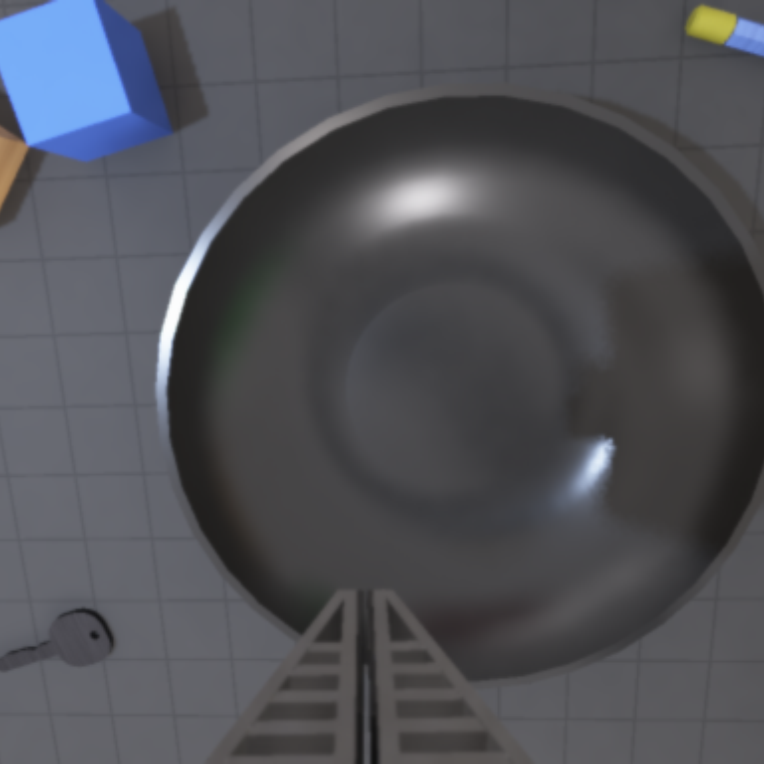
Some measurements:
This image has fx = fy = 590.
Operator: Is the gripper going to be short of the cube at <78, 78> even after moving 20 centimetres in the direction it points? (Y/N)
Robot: N
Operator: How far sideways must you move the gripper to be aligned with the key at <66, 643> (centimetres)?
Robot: 11.9 centimetres left
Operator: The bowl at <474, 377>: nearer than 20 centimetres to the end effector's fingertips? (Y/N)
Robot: Y
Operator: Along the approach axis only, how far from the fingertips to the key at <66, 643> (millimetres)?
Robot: About 131 millimetres
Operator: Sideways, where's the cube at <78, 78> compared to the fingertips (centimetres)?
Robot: 7.9 centimetres left
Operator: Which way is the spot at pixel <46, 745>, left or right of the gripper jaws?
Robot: Left
